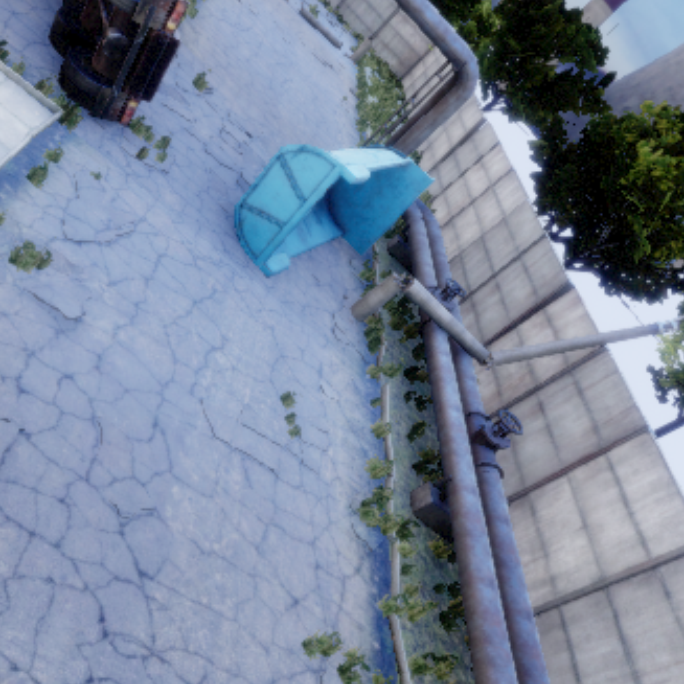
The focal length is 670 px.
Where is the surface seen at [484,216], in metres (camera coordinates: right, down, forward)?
(4.90, -4.51, 26.13)

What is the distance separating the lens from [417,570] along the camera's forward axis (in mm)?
11645

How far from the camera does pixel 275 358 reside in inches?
511

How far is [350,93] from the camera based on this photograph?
33.6 metres

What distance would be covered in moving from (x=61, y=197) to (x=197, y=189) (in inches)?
175

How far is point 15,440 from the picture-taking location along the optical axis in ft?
23.8

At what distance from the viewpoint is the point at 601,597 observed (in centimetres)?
1311

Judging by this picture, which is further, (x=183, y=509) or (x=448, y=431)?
(x=448, y=431)

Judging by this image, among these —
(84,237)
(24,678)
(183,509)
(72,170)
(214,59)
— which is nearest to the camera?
(24,678)

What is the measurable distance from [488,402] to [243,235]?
8.42m

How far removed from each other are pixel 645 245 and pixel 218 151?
46.3 feet

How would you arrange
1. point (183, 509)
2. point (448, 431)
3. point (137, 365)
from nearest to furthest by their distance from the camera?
point (183, 509) < point (137, 365) < point (448, 431)

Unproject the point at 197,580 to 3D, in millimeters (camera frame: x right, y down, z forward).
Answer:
(-1859, 3037, 8149)

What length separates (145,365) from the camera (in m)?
9.88

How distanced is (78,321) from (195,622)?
14.9 ft

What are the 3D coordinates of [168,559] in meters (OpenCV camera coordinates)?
(-2.19, 2.73, 7.98)

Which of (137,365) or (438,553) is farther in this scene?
(438,553)

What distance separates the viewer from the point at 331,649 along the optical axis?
899 centimetres

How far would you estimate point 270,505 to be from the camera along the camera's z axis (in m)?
10.2

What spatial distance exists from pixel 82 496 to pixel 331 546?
4.56m

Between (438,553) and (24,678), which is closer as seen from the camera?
(24,678)

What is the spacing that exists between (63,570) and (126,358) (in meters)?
3.65

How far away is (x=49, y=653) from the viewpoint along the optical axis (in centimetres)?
609
